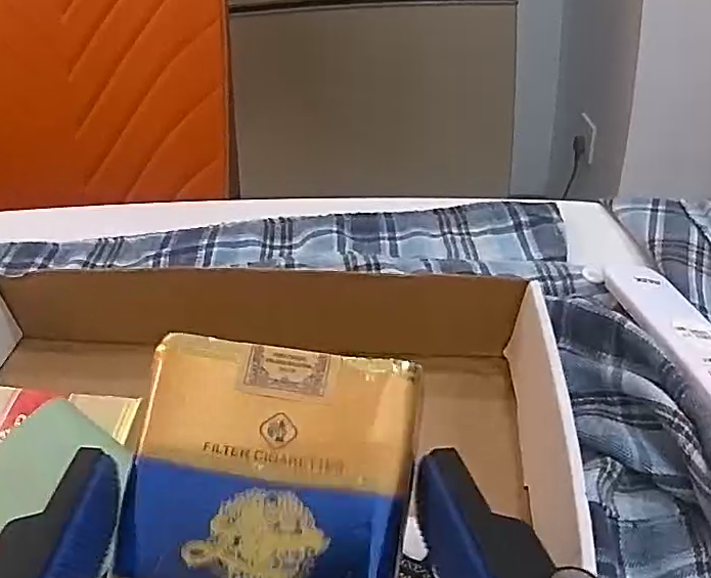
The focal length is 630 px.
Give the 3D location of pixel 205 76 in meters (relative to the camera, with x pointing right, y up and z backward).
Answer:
(-0.117, 0.171, -0.472)

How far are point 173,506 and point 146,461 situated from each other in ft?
0.03

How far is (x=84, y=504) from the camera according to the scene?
90mm

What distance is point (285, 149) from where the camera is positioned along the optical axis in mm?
1027

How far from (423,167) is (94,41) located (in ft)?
2.11

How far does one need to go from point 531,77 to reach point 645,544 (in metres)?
1.46

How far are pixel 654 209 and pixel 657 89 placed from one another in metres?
0.83

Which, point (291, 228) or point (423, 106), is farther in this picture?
point (423, 106)

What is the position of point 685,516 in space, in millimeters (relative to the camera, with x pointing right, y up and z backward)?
(122, -80, -194)

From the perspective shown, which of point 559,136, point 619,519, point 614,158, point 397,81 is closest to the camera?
point 619,519

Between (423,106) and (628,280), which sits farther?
(423,106)

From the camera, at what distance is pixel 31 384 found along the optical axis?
25.1cm

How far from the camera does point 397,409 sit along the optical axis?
0.12m

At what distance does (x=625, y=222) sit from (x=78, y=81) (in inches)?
18.87

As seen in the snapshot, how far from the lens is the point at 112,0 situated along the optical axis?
0.48 metres

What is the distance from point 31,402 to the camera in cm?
21.2

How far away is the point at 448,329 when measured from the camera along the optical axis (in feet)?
0.82

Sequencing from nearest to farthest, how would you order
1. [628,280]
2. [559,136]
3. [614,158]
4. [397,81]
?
[628,280] < [397,81] < [614,158] < [559,136]

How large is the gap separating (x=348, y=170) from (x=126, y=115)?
56.7cm

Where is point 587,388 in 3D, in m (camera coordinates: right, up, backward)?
(0.094, -0.039, -0.238)

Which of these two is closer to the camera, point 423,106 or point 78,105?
point 78,105

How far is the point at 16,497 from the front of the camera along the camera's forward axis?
17.1cm

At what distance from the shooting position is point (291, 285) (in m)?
0.25
